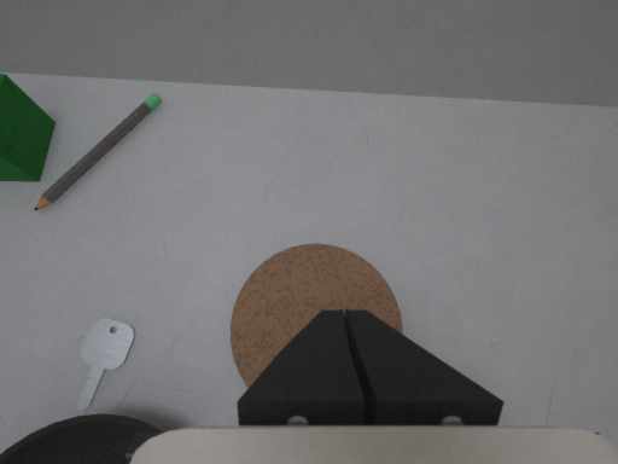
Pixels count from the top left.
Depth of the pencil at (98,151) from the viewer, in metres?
about 0.229 m
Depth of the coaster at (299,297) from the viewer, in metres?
about 0.209 m
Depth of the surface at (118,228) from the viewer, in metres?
about 0.220 m
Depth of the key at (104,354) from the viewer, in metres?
about 0.194 m
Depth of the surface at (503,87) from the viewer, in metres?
about 1.212 m
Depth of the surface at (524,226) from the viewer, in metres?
about 0.238 m
